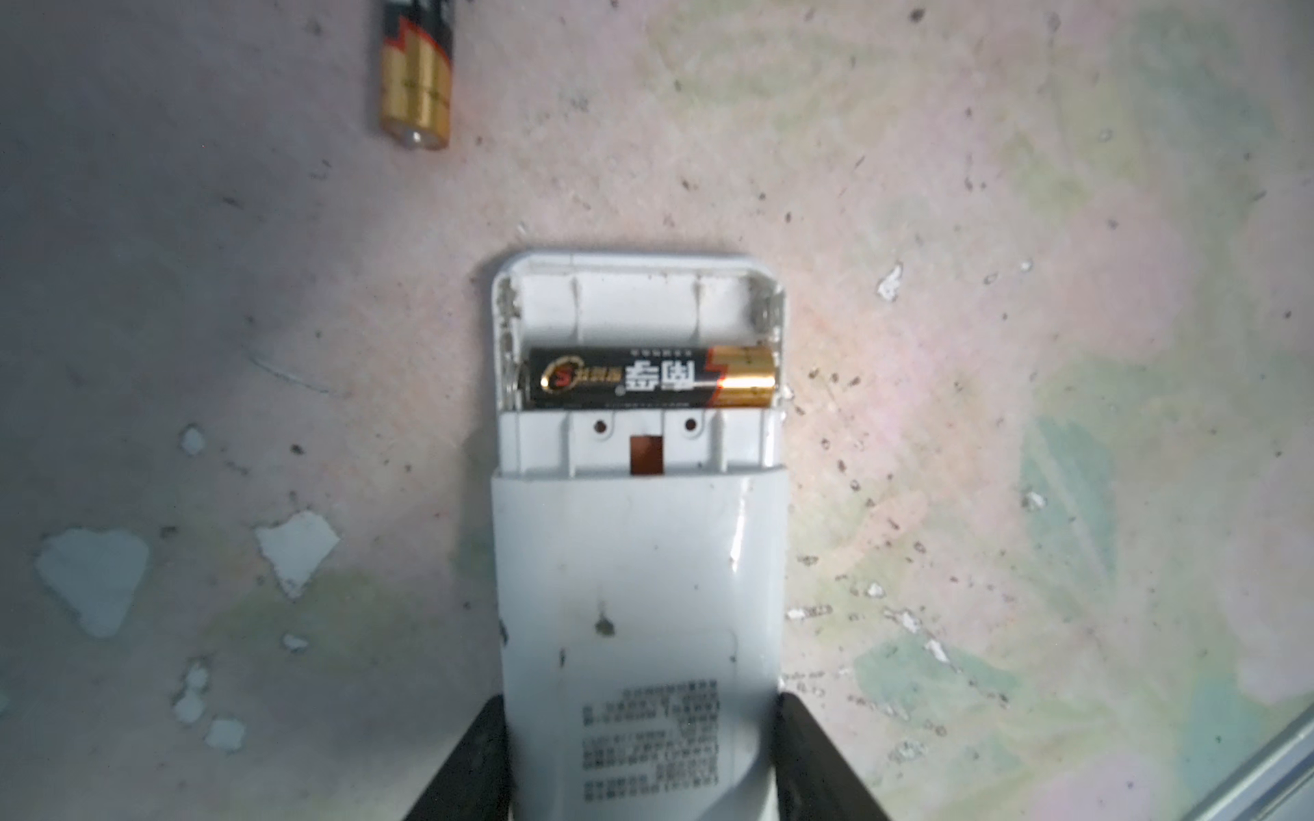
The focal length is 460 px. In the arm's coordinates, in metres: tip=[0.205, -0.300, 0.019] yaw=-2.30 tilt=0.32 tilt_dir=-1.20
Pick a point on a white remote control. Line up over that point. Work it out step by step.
White remote control: at (640, 568)
Spot straight below the gripper: (634, 715)
Error right in the image ≈ 0.000 m
Error up in the image ≈ 0.034 m
Image right, in the arm's axes = (cos(yaw), sin(yaw)) = (cos(-2.30), sin(-2.30)) = (-0.666, -0.746)
Image up, in the arm's axes = (-sin(yaw), cos(yaw)) = (0.746, -0.666)
Move = error right × image right + error up × image up = 0.000 × (-0.666, -0.746) + 0.034 × (0.746, -0.666) = (0.025, -0.023) m
New position = tip + move = (0.205, -0.300) + (0.025, -0.023) = (0.230, -0.323) m
Distance to move = √(0.025² + (-0.023)²) = 0.034 m
Lined up before moving (within 0.02 m)? 0.034 ≥ 0.02, so no
